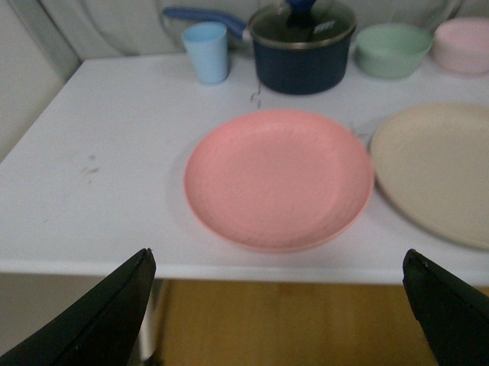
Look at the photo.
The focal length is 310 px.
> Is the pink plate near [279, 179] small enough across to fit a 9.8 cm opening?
nope
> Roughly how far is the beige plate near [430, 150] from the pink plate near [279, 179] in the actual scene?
20.2 cm
